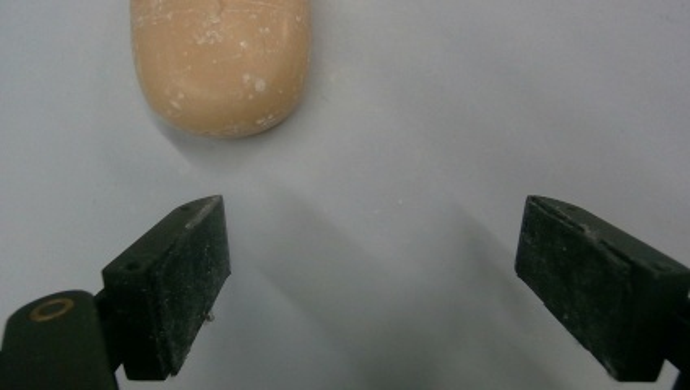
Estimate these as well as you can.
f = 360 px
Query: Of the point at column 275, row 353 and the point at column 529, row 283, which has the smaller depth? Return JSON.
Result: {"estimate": "point at column 529, row 283"}
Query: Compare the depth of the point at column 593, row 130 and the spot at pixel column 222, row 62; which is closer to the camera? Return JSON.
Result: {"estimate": "spot at pixel column 222, row 62"}
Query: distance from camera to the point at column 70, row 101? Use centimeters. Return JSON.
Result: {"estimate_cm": 12.7}
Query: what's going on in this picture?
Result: an open gripper is over a plain pale grey surface, with a tan, white-flecked object partly in view near the top left.
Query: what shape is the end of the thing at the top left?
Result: it's rounded, with soft corners.
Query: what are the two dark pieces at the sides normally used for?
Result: they're gripper fingers, used for grabbing and holding things.
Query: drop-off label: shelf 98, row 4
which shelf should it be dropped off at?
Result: it should go to shelf 98.
